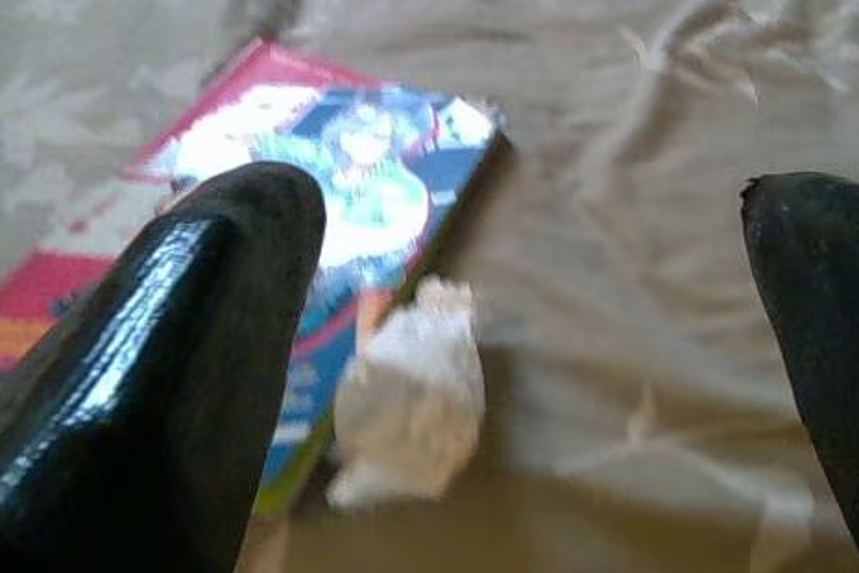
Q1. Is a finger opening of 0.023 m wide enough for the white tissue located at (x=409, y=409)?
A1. no

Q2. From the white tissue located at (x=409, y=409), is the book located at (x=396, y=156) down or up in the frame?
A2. up

